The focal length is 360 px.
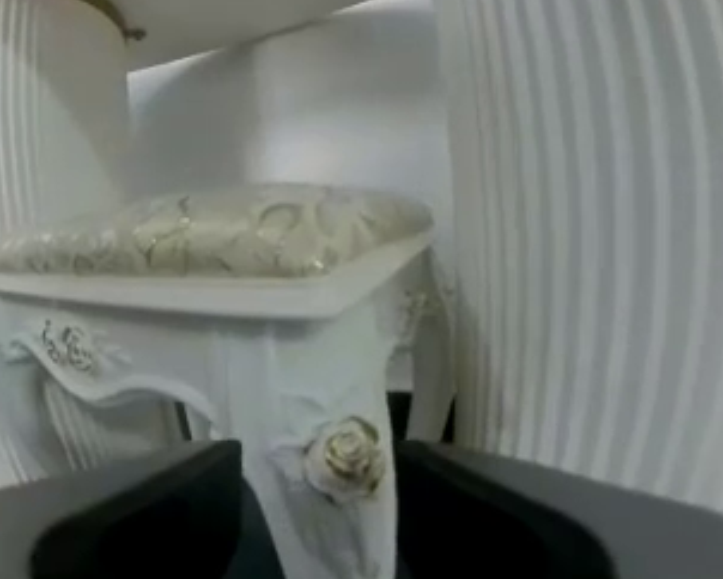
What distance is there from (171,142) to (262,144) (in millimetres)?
228

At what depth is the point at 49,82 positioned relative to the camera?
27.4 centimetres

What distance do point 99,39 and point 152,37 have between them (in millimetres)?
139

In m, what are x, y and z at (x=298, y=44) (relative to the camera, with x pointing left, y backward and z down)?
(0.101, -0.535, -0.422)

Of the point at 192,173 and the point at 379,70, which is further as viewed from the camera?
the point at 192,173

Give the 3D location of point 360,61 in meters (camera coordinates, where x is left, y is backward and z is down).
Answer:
(-0.006, -0.522, -0.369)

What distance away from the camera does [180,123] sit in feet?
2.091

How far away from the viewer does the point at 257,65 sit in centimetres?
56.4

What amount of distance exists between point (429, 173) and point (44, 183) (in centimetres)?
52.7

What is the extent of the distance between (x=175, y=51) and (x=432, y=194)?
514 millimetres

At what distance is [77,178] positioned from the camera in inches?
13.14

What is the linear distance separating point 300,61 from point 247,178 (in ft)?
0.767

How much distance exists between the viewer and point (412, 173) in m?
0.563

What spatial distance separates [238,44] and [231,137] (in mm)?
175

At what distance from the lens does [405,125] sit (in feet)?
1.765

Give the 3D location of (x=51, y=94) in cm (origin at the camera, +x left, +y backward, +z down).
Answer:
(33.9, -28.0, -21.5)

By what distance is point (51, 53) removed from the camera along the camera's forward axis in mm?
268

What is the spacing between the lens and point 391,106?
534 millimetres

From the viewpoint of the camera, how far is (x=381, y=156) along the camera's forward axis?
567mm
